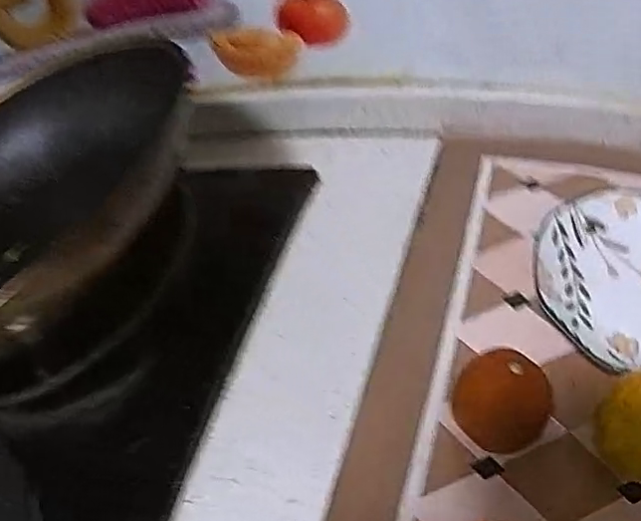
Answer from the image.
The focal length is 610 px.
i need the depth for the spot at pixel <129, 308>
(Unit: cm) 36.9
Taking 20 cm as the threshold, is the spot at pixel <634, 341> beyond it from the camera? Yes.
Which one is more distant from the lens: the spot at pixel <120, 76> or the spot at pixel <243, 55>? spot at pixel <243, 55>
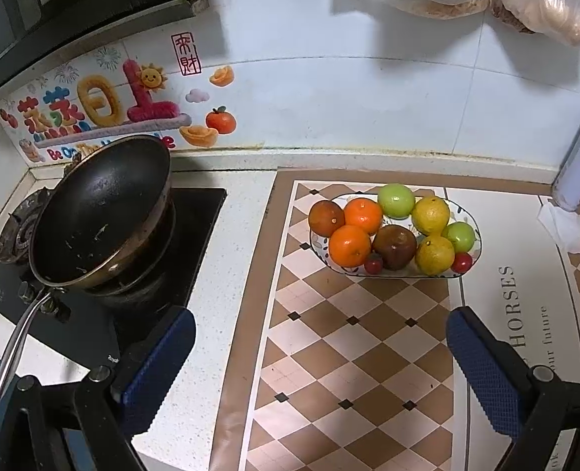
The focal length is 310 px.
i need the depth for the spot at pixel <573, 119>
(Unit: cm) 36.8
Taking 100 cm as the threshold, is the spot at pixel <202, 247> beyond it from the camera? No.
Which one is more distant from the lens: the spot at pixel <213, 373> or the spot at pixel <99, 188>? spot at pixel <99, 188>
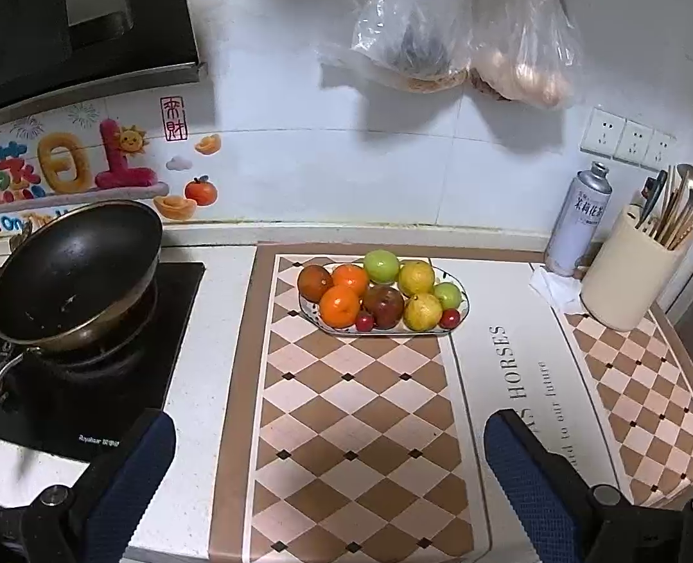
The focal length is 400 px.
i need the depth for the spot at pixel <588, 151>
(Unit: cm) 64.3
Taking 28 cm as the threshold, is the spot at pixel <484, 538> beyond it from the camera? Yes.
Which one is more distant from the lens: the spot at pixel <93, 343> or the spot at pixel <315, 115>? spot at pixel <315, 115>
